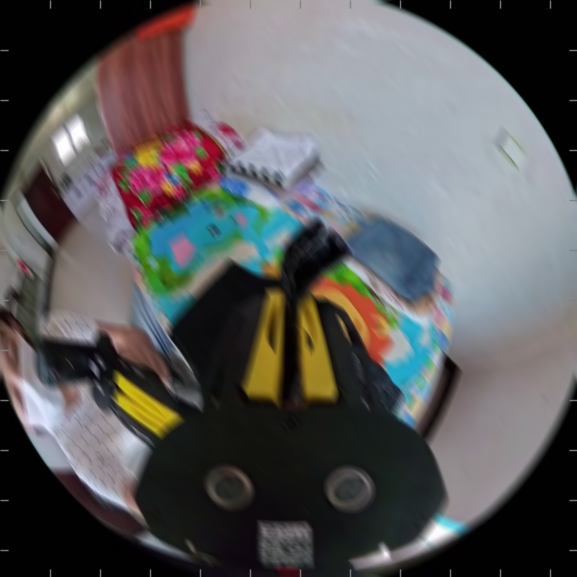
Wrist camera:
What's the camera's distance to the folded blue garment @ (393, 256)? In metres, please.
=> Roughly 0.618 m.
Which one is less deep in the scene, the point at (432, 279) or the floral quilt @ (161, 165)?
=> The point at (432, 279).
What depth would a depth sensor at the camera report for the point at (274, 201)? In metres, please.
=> Roughly 0.810 m.
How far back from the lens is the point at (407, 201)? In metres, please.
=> Roughly 0.631 m.
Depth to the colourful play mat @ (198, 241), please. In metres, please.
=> Roughly 0.708 m.
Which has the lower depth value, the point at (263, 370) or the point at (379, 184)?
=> The point at (263, 370).
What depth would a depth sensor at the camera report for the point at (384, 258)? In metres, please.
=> Roughly 0.619 m.
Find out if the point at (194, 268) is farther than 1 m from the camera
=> No.
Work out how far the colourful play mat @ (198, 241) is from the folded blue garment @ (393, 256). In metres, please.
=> Roughly 0.876 m.
